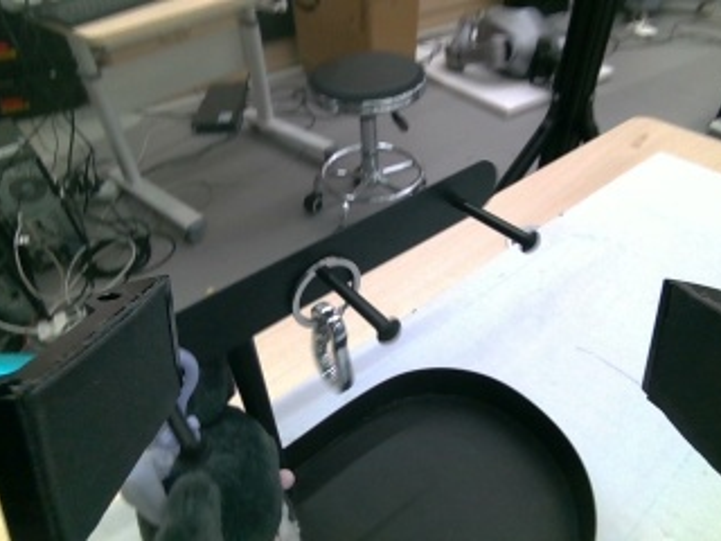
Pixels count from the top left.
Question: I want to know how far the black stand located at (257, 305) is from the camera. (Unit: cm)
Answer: 16.5 cm

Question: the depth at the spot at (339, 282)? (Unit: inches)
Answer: 6.6 in

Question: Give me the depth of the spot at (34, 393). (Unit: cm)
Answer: 5.3 cm

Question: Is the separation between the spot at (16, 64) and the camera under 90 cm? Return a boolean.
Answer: false

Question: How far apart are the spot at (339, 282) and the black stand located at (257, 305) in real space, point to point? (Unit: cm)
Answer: 2.8 cm

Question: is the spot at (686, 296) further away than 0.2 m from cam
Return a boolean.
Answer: false

